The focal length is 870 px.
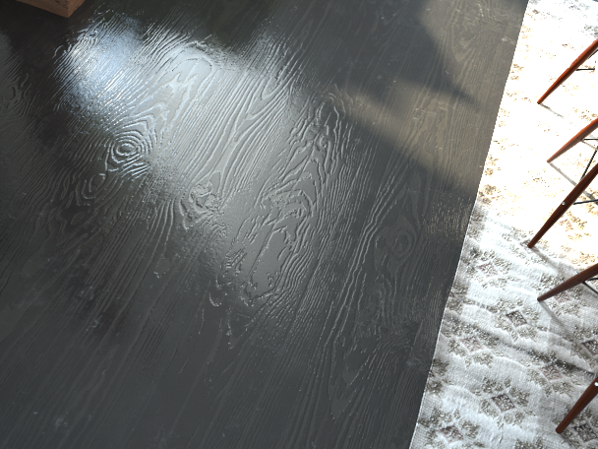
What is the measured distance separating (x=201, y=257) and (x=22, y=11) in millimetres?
1176

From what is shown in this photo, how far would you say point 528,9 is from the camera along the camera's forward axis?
10.8ft

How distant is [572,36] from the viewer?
10.6ft

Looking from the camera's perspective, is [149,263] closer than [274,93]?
Yes

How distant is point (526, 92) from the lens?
294 cm

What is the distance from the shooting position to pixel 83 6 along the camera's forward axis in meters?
2.90

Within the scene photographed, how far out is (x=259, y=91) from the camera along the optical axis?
9.00 ft

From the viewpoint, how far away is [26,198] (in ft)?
7.55

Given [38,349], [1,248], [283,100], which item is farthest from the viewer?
[283,100]

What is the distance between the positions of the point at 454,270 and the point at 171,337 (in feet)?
2.59

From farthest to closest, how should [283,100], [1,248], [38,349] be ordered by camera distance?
1. [283,100]
2. [1,248]
3. [38,349]

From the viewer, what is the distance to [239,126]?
8.59 feet

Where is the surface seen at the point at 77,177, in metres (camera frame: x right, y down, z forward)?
(-0.61, -0.13, 2.38)

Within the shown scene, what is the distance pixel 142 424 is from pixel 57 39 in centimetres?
140

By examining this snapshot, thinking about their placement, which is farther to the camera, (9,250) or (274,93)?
(274,93)

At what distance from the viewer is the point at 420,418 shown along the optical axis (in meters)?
2.03

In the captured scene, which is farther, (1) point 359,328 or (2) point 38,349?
(1) point 359,328

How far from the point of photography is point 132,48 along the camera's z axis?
2.79m

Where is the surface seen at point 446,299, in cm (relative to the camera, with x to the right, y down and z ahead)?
(38, 20, 229)

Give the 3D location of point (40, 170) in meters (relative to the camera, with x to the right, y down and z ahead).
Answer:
(-0.71, -0.15, 2.37)

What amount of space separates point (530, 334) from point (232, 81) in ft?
3.93

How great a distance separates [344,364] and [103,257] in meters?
0.66

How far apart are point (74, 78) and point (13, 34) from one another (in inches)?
11.2
